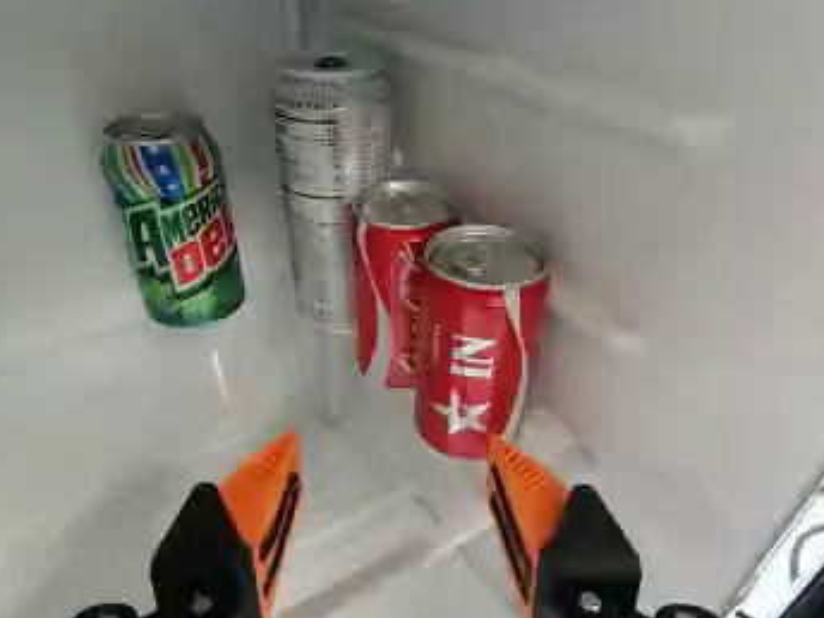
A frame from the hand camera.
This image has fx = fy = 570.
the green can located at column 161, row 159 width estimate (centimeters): 6.1
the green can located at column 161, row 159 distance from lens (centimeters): 30.3
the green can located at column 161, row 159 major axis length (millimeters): 128
